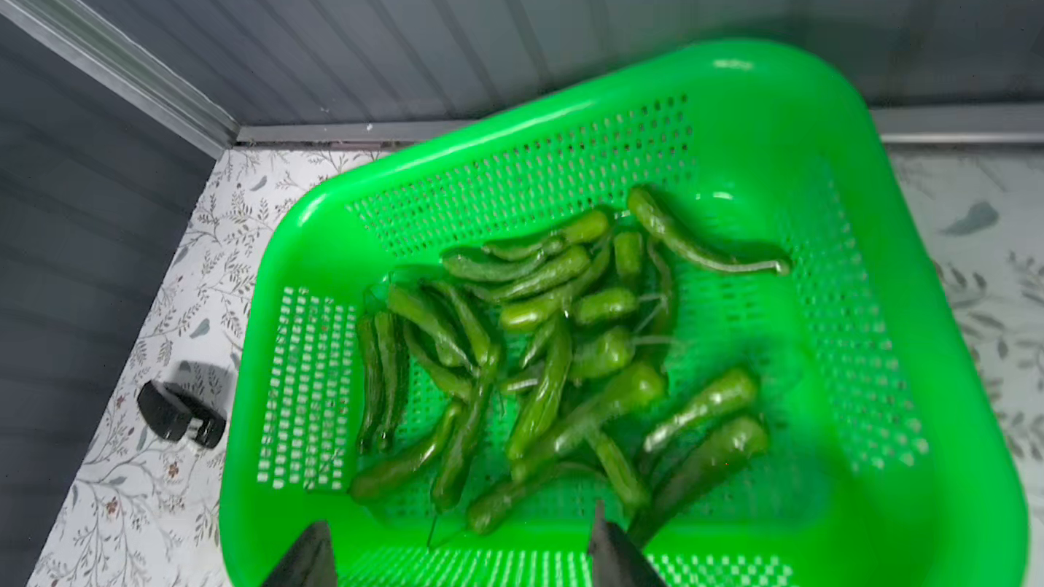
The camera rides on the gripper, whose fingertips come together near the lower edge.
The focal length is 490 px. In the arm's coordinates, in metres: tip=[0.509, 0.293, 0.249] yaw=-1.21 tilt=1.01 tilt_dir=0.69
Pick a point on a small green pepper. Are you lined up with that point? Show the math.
Small green pepper: at (380, 480)
Spot straight below the gripper: (650, 543)
Error right in the picture ≈ -0.175 m
Error up in the picture ≈ 0.034 m
Picture right, in the arm's axes = (cos(yaw), sin(yaw)) = (cos(-1.21), sin(-1.21)) = (0.353, -0.936)
Picture up, in the arm's axes = (-sin(yaw), cos(yaw)) = (0.936, 0.353)
Move = error right × picture right + error up × picture up = -0.175 × (0.353, -0.936) + 0.034 × (0.936, 0.353) = (-0.030, 0.176) m
Goal = tip + move = (0.509, 0.293) + (-0.030, 0.176) = (0.479, 0.469) m
Distance to move = √((-0.030)² + 0.176²) = 0.179 m
Lined up (within 0.02 m)? 0.179 ≥ 0.02, so no
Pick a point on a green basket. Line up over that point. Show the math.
Green basket: at (847, 565)
Spot straight below the gripper: (650, 543)
Error right in the picture ≈ 0.086 m
Error up in the picture ≈ -0.006 m
Picture right, in the arm's axes = (cos(yaw), sin(yaw)) = (cos(-1.21), sin(-1.21)) = (0.353, -0.936)
Picture up, in the arm's axes = (-sin(yaw), cos(yaw)) = (0.936, 0.353)
Move = error right × picture right + error up × picture up = 0.086 × (0.353, -0.936) + (-0.006) × (0.936, 0.353) = (0.025, -0.083) m
Goal = tip + move = (0.509, 0.293) + (0.025, -0.083) = (0.534, 0.210) m
Distance to move = √(0.025² + (-0.083)²) = 0.087 m
Lined up before moving (within 0.02 m)? 0.087 ≥ 0.02, so no
